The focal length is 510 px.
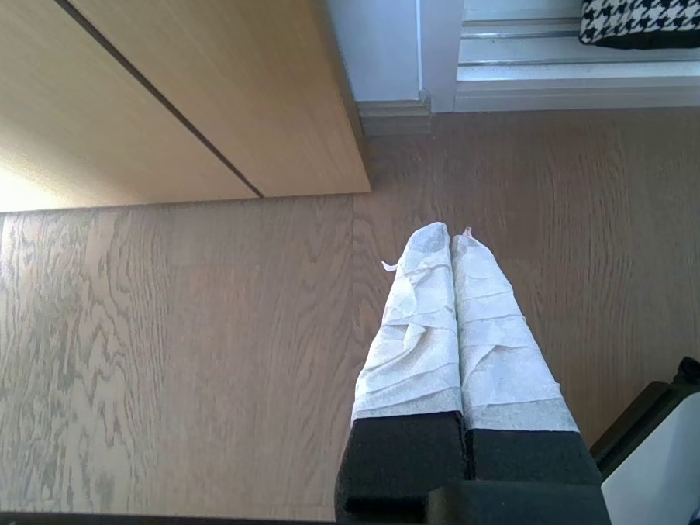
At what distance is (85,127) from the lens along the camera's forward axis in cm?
53.0

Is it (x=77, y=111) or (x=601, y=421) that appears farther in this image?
(x=601, y=421)

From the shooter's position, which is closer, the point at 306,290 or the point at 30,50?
the point at 30,50

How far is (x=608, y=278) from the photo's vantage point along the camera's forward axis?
2.293ft

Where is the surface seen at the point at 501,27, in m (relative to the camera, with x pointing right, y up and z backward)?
(0.220, 0.340, -0.714)

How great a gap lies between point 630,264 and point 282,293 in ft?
1.670

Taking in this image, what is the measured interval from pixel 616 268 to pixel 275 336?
503 millimetres

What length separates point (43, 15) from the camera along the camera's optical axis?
36.3cm

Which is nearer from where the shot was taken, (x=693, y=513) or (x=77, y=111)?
(x=693, y=513)

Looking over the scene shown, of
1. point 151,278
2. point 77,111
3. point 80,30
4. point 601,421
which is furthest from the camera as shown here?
point 151,278

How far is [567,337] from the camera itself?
0.692 m

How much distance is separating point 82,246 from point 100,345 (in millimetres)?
152

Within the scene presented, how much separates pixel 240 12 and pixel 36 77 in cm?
20.0

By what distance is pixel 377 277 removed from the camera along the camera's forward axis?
74.0 cm

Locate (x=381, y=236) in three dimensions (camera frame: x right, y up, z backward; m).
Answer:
(0.048, 0.038, -0.753)

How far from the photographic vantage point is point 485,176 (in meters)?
0.750

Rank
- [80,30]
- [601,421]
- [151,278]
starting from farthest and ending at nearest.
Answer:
[151,278] > [601,421] > [80,30]

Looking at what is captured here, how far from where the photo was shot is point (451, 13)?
0.544 meters

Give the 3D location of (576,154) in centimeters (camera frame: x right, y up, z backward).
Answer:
(34.5, 16.4, -73.9)

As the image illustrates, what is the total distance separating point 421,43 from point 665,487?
1.742 ft

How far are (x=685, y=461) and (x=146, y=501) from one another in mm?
664

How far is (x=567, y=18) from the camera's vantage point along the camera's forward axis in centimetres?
70.5

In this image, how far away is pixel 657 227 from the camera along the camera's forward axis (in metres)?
0.702
